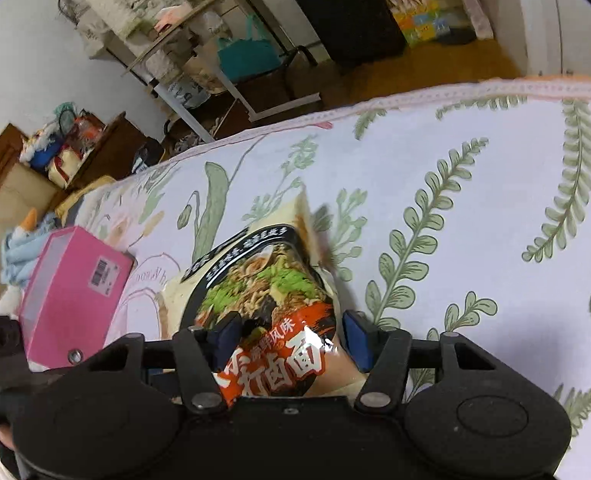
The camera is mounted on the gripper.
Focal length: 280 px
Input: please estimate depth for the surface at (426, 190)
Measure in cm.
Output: 18 centimeters.
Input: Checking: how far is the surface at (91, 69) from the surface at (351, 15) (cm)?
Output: 155 centimeters.
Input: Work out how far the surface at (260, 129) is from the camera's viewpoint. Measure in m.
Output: 0.39 meters.
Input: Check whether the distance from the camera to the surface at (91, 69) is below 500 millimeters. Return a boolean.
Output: False
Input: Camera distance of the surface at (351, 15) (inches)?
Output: 38 inches.
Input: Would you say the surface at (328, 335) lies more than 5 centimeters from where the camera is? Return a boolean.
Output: True
